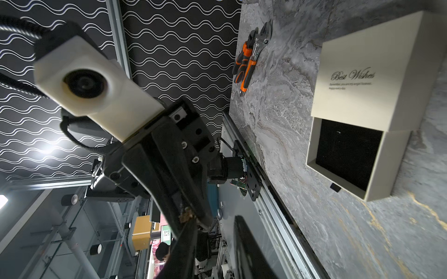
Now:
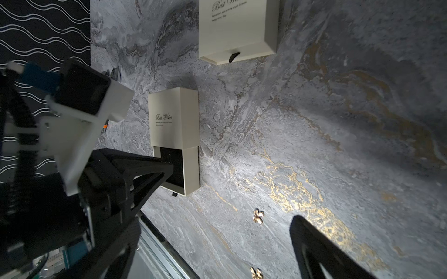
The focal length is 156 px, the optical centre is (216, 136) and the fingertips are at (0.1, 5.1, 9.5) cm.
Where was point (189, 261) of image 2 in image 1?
[330, 271]
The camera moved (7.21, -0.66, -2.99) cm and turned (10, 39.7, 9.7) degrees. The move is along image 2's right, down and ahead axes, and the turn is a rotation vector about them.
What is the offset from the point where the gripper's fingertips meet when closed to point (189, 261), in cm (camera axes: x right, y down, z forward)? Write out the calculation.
In image 1: (330, 271)
Lens distortion: small
Corrected for the turn = (330, 271) rotated by (-10, -39.7, -9.7) degrees = (232, 271)
Shift in x = 232 − 189 = 43 px
Pixels from centre = 232 − 216 = 16 px
Depth = (focal length × move right − pixels from centre × move ahead) / shift = (156 × 7.21 − 16 × (-2.99)) / 43 = (1124.76 − (-47.84)) / 43 = 1172.6 / 43 = 27.3 cm
Right of the camera ≈ -4.7 cm
Down from the camera ≈ 20.5 cm
Offset = (right, down, depth) − fingertips = (-4.7, 20.5, 27.3) − (0.1, 5.1, 9.5) = (-4.8, 15.4, 17.8) cm
Between the fingers? no
